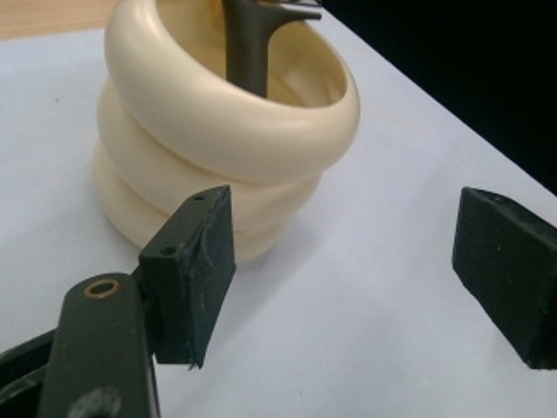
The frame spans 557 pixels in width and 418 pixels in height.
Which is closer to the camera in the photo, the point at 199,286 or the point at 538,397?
the point at 199,286

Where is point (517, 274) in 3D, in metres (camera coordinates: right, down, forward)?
(0.052, 0.014, 0.078)

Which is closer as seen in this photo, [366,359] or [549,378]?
[366,359]

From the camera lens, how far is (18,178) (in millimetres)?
183

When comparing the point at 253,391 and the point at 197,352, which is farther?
the point at 253,391

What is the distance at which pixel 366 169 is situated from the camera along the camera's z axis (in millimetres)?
303

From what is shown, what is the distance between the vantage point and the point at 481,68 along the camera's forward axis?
3.065 ft

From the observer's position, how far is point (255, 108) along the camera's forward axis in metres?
0.123

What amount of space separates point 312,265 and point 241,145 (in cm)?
11.5

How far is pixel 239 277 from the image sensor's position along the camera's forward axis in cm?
19.7

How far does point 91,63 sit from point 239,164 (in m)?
0.175

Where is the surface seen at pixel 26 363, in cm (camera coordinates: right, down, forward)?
(-4.2, 2.6, 6.5)

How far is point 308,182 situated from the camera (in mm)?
168

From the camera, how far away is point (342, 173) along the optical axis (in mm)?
287

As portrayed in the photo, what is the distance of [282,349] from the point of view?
0.599 ft

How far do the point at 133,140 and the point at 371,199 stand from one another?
0.188m

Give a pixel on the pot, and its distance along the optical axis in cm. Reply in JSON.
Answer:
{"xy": [208, 148], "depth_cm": 12.6}

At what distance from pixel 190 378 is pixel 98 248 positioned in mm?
72
